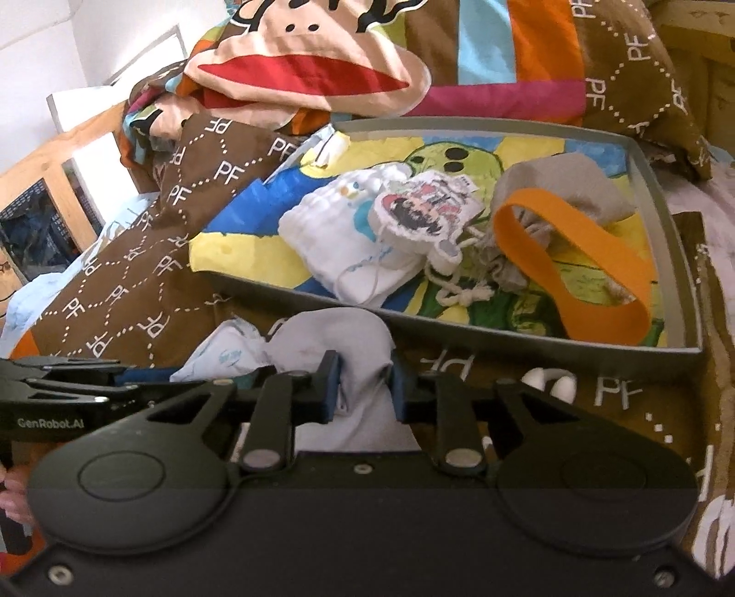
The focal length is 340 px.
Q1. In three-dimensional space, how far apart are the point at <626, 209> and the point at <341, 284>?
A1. It comes to 21.0 centimetres.

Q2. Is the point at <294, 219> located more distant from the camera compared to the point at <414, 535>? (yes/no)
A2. Yes

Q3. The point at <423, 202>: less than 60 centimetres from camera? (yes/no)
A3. Yes

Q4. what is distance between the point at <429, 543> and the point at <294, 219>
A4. roughly 25.1 centimetres

